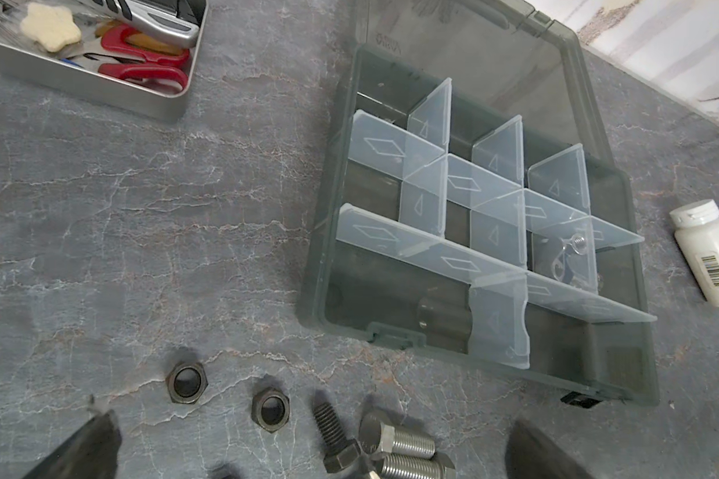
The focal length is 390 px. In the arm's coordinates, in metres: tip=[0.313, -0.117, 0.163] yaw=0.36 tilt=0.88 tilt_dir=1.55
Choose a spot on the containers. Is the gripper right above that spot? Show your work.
Containers: at (380, 178)
Spot straight below the gripper: (205, 390)
Error right in the picture ≈ 0.128 m
Error up in the picture ≈ 0.144 m
Picture right, in the arm's axes = (cos(yaw), sin(yaw)) = (cos(0.36), sin(0.36)) = (0.936, 0.352)
Picture up, in the arm's axes = (-sin(yaw), cos(yaw)) = (-0.352, 0.936)
Move = error right × picture right + error up × picture up = 0.128 × (0.936, 0.352) + 0.144 × (-0.352, 0.936) = (0.069, 0.180) m
New position = tip + move = (0.313, -0.117) + (0.069, 0.180) = (0.382, 0.063) m
Distance to move = √(0.069² + 0.180²) = 0.193 m
Lined up (within 0.02 m)? 0.193 ≥ 0.02, so no
